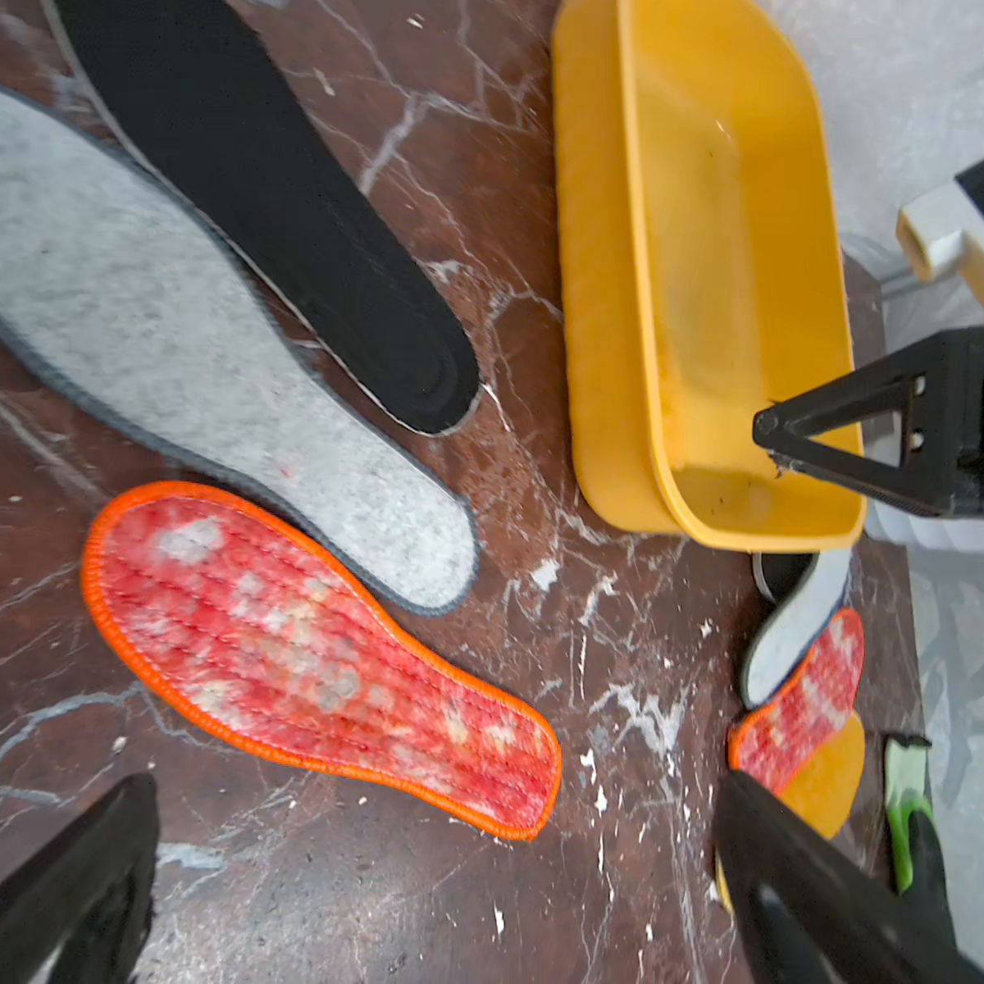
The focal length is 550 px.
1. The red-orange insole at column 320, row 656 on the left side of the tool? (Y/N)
Y
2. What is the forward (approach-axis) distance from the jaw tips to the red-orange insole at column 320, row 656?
About 108 millimetres
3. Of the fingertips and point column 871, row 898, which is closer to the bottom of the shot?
Point column 871, row 898
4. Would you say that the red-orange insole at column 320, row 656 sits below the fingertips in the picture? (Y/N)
N
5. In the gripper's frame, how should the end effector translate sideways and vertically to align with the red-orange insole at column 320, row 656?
Left by 48 millimetres, then down by 69 millimetres
